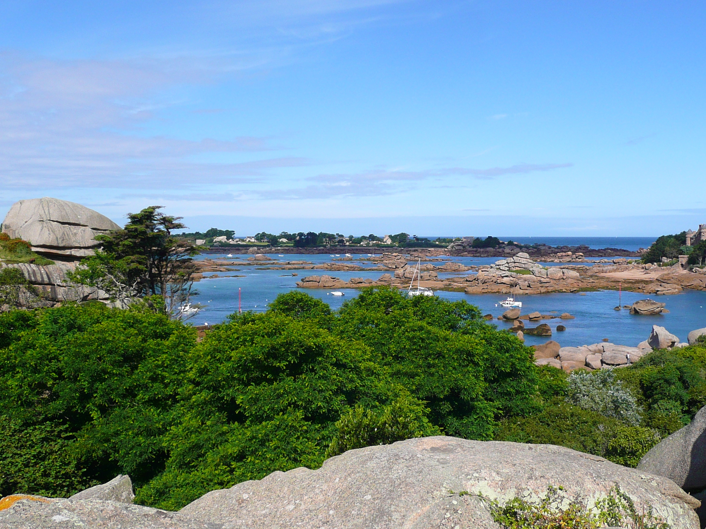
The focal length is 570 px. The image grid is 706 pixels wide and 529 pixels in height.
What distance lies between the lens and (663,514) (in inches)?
362

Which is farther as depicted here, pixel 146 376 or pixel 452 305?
pixel 452 305

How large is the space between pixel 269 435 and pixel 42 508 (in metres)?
10.2

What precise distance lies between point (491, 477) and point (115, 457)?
15695 millimetres

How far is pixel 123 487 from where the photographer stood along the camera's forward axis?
14.9m

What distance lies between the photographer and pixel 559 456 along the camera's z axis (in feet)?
33.8

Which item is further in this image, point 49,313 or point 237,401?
point 49,313

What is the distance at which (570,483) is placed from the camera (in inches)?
364

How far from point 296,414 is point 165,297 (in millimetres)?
32027

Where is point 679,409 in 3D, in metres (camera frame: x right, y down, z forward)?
(16.67, 7.43, 27.97)

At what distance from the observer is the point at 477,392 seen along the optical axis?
20.4 meters

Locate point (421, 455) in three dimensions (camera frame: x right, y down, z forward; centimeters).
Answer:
(128, 356, 1048)

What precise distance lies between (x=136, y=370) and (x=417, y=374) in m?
10.6

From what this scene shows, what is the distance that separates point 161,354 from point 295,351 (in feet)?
23.9

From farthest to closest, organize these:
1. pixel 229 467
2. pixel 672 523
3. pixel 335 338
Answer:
pixel 335 338 → pixel 229 467 → pixel 672 523

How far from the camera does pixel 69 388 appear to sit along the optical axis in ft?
71.5

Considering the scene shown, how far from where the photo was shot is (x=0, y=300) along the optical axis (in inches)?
1625

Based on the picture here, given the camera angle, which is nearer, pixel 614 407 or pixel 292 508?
pixel 292 508

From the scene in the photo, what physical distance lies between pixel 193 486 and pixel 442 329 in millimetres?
12158

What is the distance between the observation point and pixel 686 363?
32345 mm

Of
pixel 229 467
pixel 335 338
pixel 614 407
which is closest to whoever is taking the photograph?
pixel 229 467

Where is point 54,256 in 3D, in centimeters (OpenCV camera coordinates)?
(-2494, -56, 5027)

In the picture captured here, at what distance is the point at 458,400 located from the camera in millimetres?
21411
